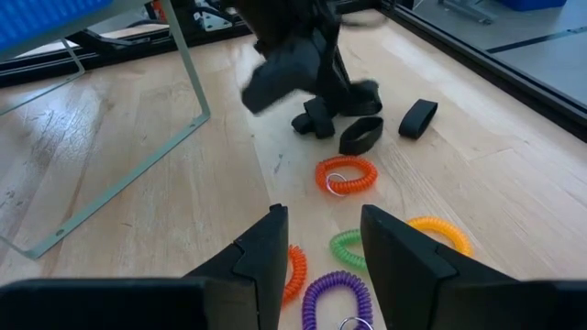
Is the blue tray at (29, 16) less than 28 cm away from the gripper tips or not? Yes or no? Yes.
